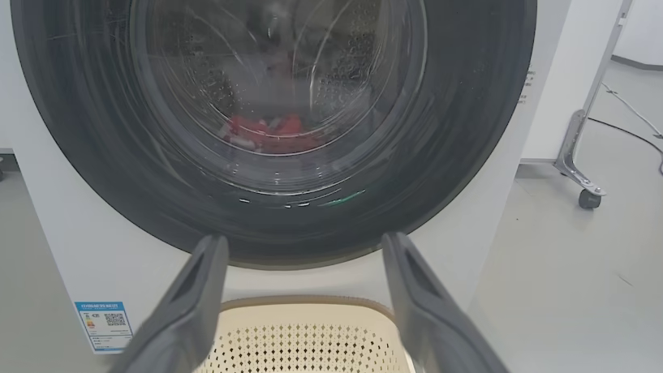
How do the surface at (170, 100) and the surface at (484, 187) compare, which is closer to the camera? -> the surface at (170, 100)
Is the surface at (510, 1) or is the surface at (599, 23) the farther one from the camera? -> the surface at (599, 23)
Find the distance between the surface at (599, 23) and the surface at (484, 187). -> 80.6 cm
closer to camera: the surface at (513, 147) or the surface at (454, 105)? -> the surface at (454, 105)
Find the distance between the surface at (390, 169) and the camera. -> 45.6 cm
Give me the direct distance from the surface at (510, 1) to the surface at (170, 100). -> 35.3 cm
